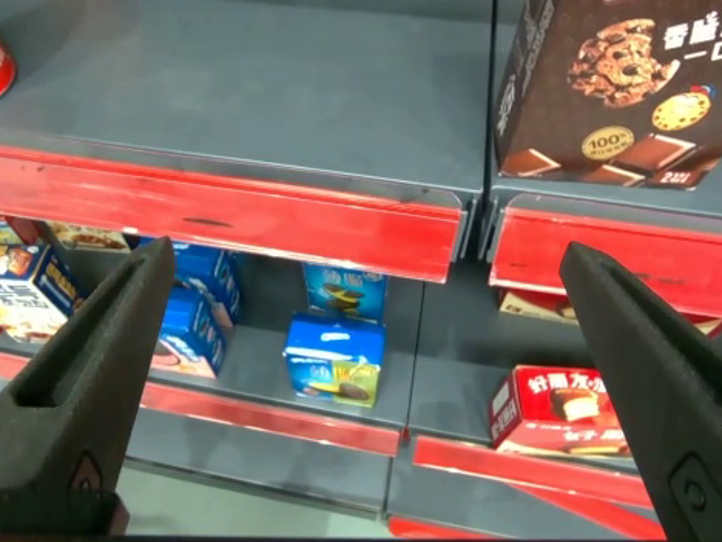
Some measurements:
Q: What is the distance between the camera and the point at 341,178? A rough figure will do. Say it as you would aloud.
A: Twenty-six centimetres.
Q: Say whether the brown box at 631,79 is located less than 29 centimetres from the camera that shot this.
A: Yes.
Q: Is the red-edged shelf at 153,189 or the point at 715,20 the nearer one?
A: The point at 715,20.
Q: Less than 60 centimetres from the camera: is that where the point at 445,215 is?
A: Yes.
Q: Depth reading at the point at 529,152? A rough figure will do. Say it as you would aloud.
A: Twenty-three centimetres.
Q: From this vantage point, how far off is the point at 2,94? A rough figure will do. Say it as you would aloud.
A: Twenty-nine centimetres.
